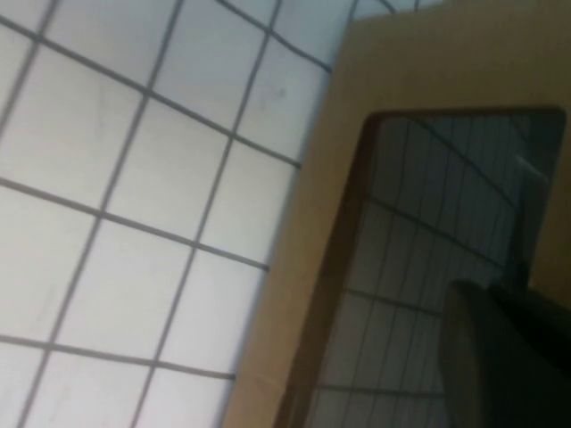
Figure out whether the spot at pixel x=237, y=325 or the spot at pixel x=85, y=172 is nearer the camera.
The spot at pixel x=85, y=172 is closer.

Figure out whether the spot at pixel x=323, y=120 or the spot at pixel x=45, y=298 is nearer the camera.
The spot at pixel x=45, y=298 is closer.

Camera-to-spot at pixel x=181, y=197 range in cm?
That's 21.5 cm.

